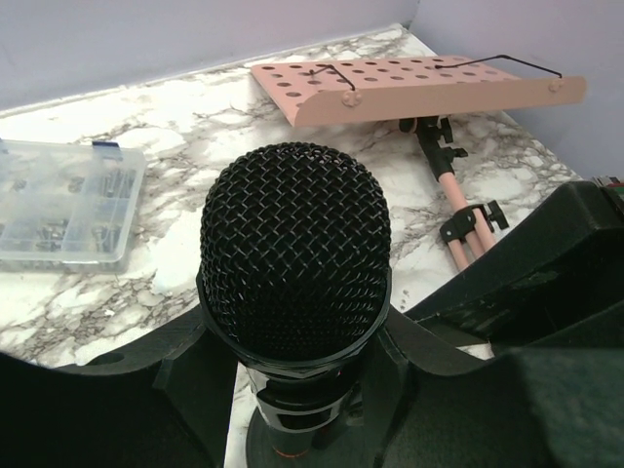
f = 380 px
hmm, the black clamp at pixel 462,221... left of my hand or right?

Hmm, right.

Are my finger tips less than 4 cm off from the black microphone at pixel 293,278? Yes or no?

no

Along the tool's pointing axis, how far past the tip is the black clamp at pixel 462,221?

It's 210 mm.

